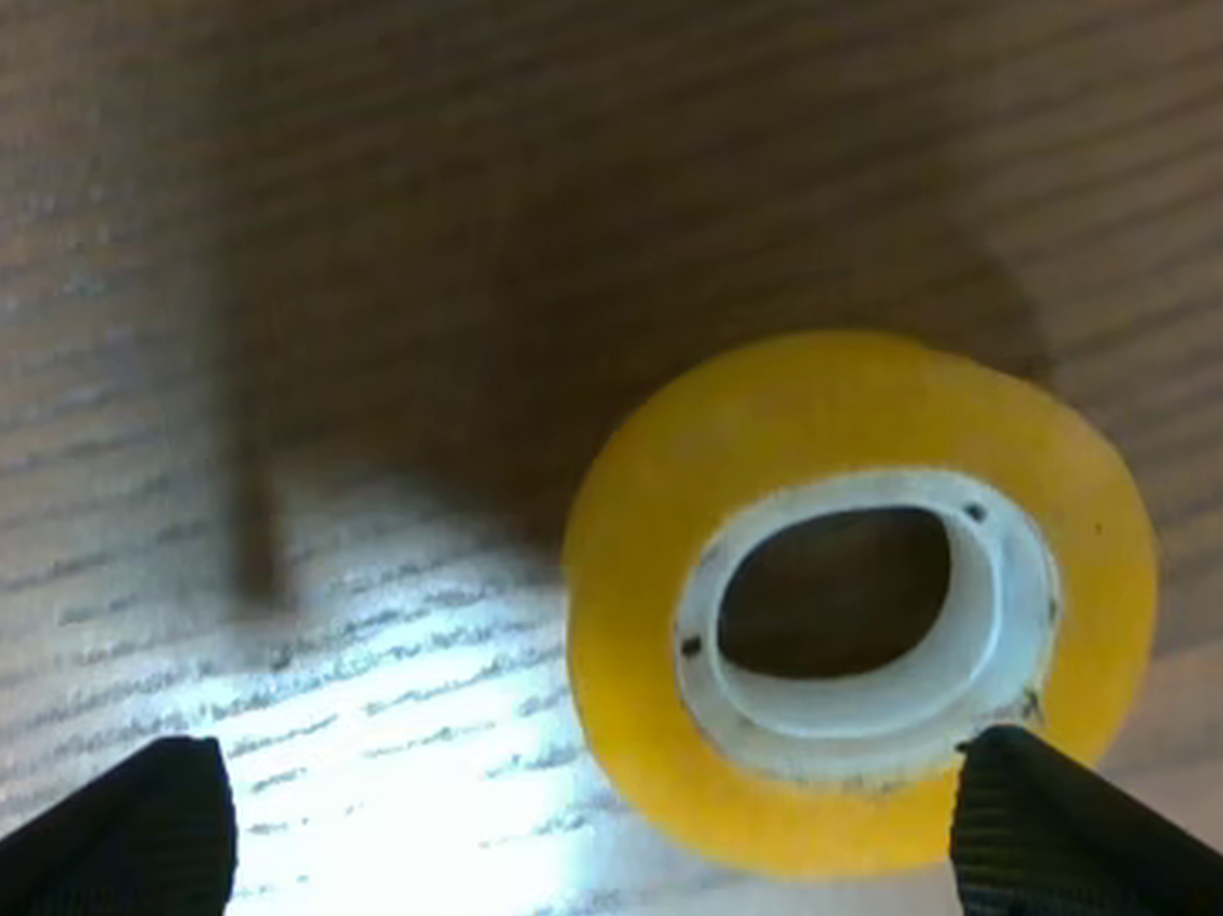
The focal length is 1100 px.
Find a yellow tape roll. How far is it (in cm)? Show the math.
Position in the image: (790, 772)
Opposite edges: (571, 604), (1153, 604)
Span in pixels = 1153 − 571 = 582 px
Physical span ≈ 5.8 cm
Distance from the camera = focal length × physical span ÷ span in pixels = 1100 × 5.8 ÷ 582 = 11.0 cm
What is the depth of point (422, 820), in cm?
12.4
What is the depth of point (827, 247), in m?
0.114
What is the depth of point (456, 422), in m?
0.115
